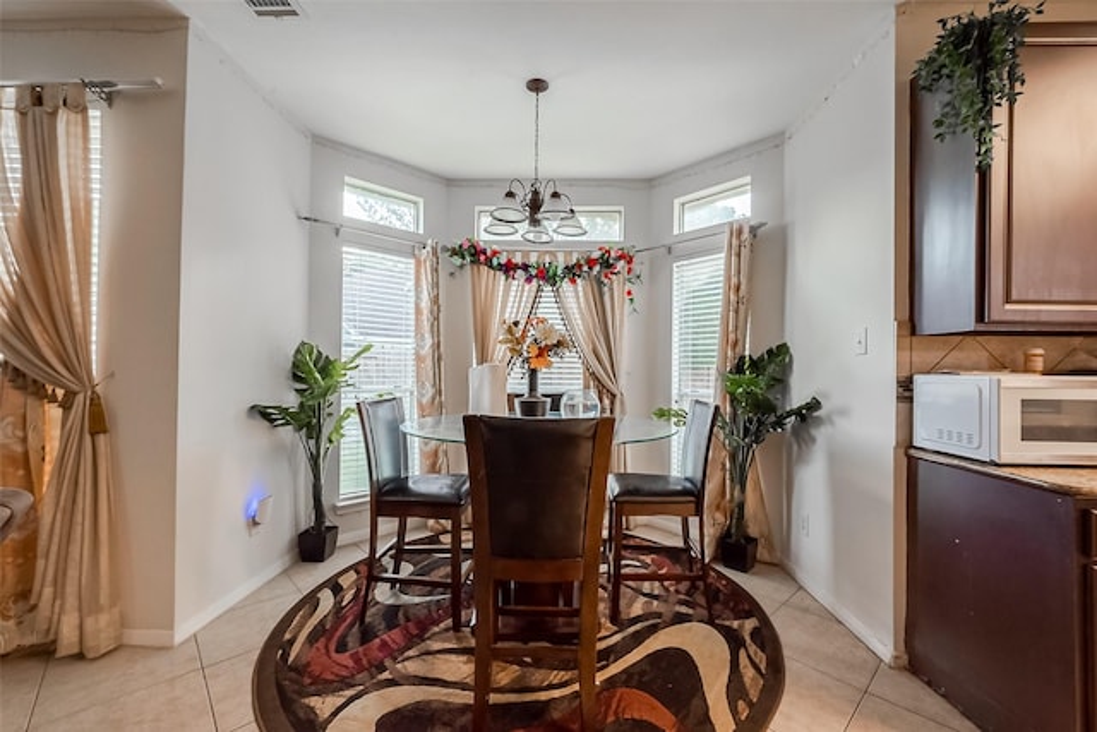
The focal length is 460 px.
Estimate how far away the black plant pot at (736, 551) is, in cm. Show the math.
Edges: (718, 553), (757, 553)
Actual size ≈ 23.8 cm
Size in the image = 757 − 718 = 39 px
Depth = focal length × actual size / size in the image = 460 × 23.8 / 39 = 280.7 cm
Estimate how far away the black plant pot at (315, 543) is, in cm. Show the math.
Edges: (297, 543), (337, 543)
Actual size ≈ 25.4 cm
Size in the image = 337 − 297 = 40 px
Depth = focal length × actual size / size in the image = 460 × 25.4 / 40 = 292.1 cm
